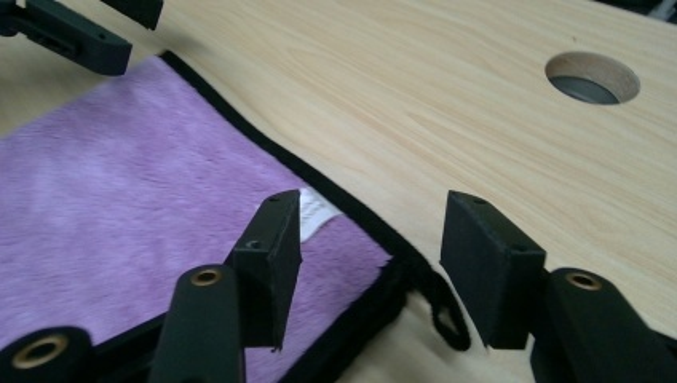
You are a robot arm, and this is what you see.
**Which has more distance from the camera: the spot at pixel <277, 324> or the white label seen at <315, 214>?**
The white label seen at <315, 214>

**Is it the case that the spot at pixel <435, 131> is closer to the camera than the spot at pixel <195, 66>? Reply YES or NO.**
YES

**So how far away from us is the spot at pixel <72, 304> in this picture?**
135 mm

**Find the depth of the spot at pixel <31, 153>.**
173 mm

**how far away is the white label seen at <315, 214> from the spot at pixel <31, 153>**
149 mm

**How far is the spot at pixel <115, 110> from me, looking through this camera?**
187 mm

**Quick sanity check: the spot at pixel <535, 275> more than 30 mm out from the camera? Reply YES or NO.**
YES

